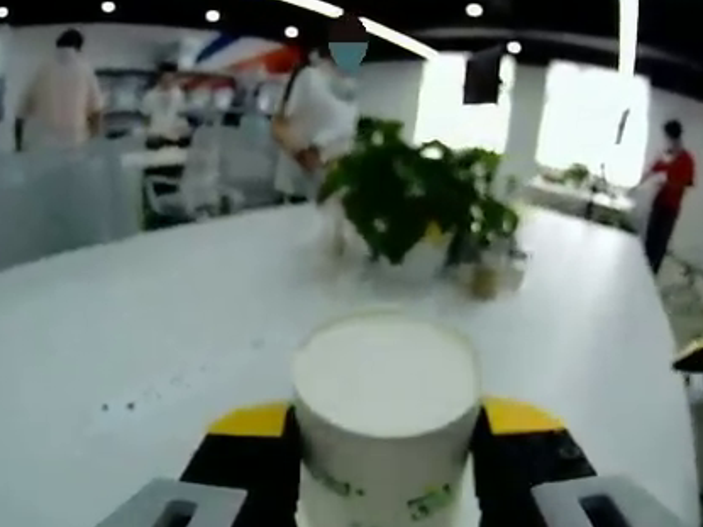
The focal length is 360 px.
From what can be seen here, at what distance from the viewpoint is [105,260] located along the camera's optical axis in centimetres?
68.0

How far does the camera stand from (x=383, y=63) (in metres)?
5.25

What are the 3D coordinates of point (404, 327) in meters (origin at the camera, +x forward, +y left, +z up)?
(0.106, -0.016, -0.019)

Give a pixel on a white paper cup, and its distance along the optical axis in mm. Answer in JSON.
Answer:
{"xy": [387, 436], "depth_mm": 75}

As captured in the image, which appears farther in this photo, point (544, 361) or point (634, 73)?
point (634, 73)

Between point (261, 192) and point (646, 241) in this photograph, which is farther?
point (646, 241)

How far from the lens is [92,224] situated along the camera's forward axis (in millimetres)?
744

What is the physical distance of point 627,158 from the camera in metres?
3.68

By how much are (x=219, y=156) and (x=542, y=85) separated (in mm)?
4466

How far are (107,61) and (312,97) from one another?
4.09 meters

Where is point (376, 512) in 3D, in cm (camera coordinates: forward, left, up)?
(8.6, -0.6, -7.2)

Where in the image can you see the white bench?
(53, 358)

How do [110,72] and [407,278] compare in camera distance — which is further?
[110,72]

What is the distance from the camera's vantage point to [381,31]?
443.8cm

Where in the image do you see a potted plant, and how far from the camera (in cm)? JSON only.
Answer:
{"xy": [412, 192], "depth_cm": 56.1}

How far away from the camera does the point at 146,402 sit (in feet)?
1.12

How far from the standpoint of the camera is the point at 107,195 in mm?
769

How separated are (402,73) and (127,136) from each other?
4164mm

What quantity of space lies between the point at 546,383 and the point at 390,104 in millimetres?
5618

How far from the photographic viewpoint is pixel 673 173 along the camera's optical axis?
227.4 cm
